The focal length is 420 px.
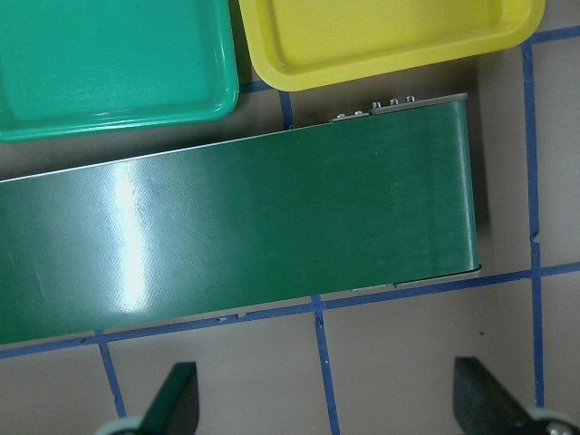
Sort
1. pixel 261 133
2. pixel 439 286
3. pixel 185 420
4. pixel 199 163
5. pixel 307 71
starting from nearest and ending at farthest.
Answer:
1. pixel 185 420
2. pixel 199 163
3. pixel 307 71
4. pixel 261 133
5. pixel 439 286

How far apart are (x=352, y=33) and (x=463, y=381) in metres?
0.344

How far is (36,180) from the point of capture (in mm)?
361

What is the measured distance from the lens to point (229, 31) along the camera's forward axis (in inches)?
14.79

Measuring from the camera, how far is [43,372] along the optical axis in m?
0.477

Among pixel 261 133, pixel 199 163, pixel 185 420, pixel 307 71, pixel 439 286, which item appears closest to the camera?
pixel 185 420

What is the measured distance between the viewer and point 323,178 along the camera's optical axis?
35.9 cm

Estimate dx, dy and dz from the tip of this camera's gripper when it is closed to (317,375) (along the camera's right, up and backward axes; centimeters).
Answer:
(1.7, -12.1, -31.7)

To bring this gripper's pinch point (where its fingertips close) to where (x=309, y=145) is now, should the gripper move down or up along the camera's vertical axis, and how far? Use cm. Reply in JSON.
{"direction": "up", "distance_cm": 11.8}

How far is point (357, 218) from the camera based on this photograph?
14.38 inches

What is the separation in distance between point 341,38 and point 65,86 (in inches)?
10.59

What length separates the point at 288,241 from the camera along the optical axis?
14.56 inches

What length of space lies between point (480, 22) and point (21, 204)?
0.446m

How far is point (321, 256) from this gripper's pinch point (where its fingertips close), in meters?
0.214

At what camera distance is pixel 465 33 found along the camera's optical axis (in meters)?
0.389

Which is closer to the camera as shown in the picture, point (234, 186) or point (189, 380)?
point (189, 380)

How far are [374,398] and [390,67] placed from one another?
358 millimetres

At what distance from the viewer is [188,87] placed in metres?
0.407

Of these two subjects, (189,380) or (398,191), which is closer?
(189,380)

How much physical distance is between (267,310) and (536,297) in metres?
0.291

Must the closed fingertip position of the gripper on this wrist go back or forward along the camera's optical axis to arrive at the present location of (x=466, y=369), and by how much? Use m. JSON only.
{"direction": "back", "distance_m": 0.025}

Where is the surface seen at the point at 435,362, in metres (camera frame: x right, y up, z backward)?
(0.161, -0.162, -0.473)

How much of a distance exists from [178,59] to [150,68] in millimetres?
28

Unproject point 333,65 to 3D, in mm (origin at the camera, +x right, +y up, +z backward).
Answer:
(37, 138, -382)

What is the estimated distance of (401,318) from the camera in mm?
461

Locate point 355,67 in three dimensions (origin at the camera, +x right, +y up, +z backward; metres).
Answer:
(0.057, 0.134, -0.375)

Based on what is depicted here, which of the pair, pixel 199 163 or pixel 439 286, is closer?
pixel 199 163
